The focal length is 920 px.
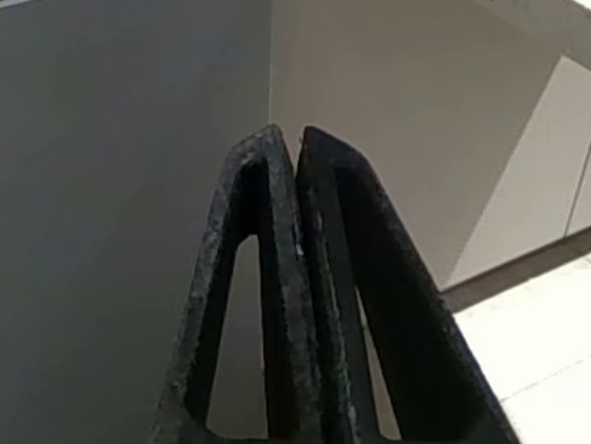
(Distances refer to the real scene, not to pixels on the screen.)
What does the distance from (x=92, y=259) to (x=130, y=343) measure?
0.133 meters

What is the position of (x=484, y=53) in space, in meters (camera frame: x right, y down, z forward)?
(0.224, -0.202, 1.124)

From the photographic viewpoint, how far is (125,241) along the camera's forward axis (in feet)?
2.861

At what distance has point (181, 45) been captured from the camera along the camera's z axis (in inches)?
30.63

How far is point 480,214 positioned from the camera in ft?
4.328

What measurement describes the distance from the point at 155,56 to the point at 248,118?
130 mm

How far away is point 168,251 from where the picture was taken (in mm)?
913

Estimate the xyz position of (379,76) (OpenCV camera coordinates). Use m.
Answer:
(0.094, -0.164, 1.047)

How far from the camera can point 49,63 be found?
0.718 metres

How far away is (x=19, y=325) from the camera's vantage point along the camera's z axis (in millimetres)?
860

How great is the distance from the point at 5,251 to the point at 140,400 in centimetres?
28.5

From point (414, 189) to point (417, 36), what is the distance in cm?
23.1

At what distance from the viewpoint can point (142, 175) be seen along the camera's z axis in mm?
838

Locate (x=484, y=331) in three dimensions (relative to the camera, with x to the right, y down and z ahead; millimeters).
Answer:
(283, 162, 1439)

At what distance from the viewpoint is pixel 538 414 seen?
1343 millimetres

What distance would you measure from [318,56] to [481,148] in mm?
343

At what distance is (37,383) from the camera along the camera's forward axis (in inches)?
36.23
